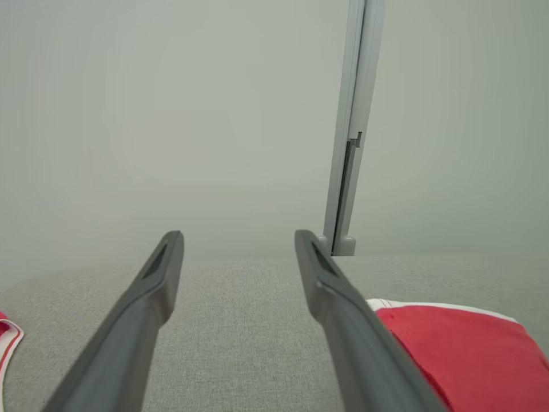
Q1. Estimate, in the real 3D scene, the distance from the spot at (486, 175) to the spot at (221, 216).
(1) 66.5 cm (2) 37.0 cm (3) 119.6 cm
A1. (1)

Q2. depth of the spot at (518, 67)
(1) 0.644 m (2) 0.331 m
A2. (1)

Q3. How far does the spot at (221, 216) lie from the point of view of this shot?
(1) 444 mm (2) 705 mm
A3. (2)

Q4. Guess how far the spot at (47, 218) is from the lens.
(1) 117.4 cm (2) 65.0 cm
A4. (2)

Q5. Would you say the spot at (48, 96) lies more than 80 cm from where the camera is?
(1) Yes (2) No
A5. (2)

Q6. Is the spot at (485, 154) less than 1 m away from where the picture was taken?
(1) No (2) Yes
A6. (2)

